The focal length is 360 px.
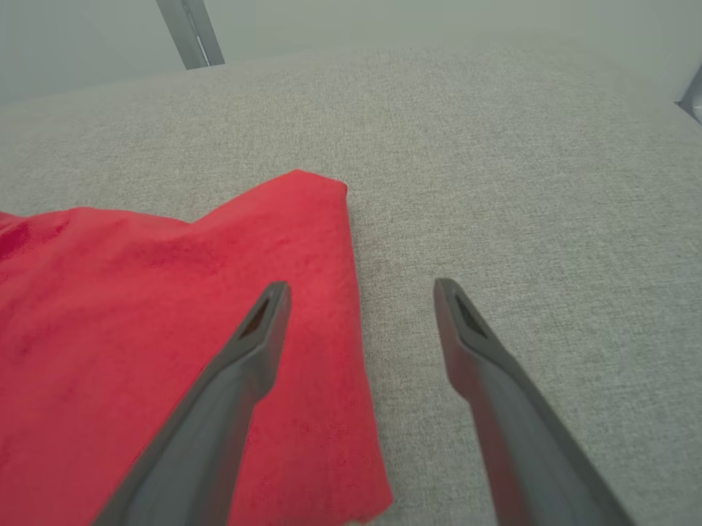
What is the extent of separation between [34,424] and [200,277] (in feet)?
0.258

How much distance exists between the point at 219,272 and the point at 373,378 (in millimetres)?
78

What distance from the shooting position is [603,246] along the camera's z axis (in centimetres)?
17.8

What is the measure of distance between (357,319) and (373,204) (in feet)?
0.274

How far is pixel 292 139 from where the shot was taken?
250 millimetres

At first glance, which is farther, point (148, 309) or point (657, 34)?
point (657, 34)

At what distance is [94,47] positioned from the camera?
61.8cm

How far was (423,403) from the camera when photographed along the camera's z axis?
0.141m

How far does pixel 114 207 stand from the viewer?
220 millimetres

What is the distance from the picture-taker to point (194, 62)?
658 mm

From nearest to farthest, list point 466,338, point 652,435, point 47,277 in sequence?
point 466,338 < point 652,435 < point 47,277

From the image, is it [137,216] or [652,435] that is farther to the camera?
[137,216]

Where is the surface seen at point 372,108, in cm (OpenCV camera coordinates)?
(1.6, -11.6, 26.9)

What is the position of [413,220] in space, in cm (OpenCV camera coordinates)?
(3.3, -2.3, 19.5)

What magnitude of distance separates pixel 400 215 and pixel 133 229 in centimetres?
13.1

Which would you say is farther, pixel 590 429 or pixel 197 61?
pixel 197 61

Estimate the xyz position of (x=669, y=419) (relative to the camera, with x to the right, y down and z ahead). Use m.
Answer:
(0.118, 0.058, 0.131)

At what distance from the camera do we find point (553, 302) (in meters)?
0.161

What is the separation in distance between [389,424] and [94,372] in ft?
0.372

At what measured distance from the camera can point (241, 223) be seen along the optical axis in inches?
6.33

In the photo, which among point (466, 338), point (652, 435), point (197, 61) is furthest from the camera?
point (197, 61)

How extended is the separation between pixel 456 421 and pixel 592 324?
74 millimetres

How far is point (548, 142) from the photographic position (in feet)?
0.761
